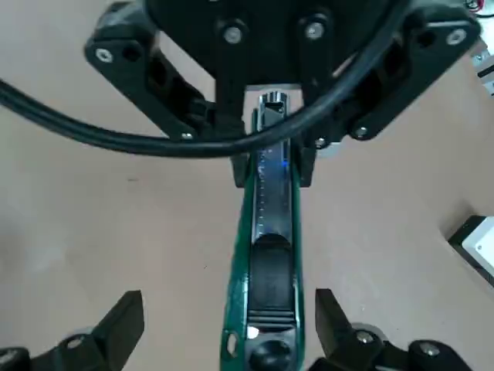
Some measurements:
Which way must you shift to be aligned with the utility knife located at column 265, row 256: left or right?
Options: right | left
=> right
